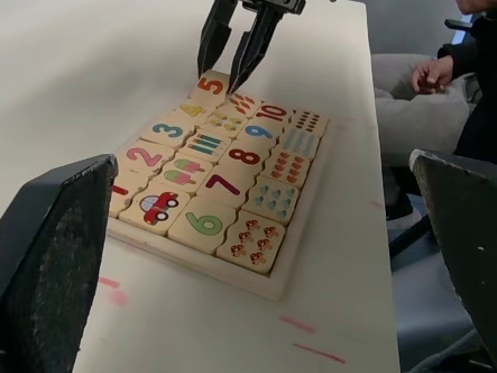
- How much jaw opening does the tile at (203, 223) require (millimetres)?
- 27 mm
